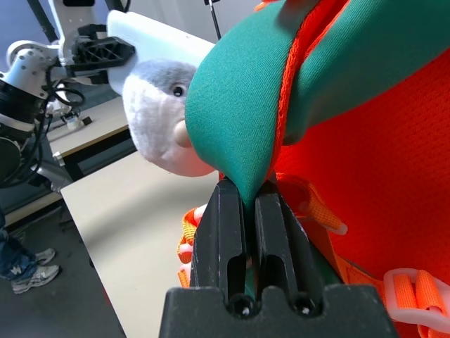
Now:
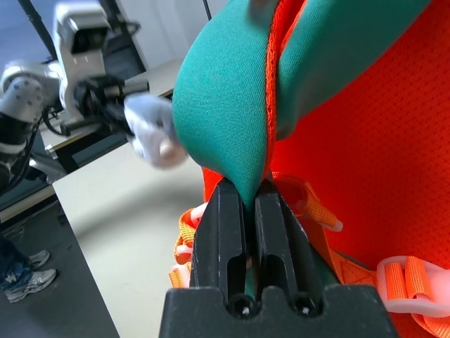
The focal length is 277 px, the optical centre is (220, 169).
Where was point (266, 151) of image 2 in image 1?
moved
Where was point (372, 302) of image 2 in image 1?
on the gripper
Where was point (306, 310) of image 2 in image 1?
on the gripper
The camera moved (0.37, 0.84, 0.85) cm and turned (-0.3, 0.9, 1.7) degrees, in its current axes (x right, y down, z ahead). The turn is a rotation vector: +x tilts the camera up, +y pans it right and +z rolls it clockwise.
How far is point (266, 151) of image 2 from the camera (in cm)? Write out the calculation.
In image 1: it moved, so can't triangulate
Estimated depth: about 10.3 cm
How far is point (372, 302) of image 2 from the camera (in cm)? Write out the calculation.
In image 1: it moves with the camera, so can't triangulate
Estimated depth: about 6.2 cm
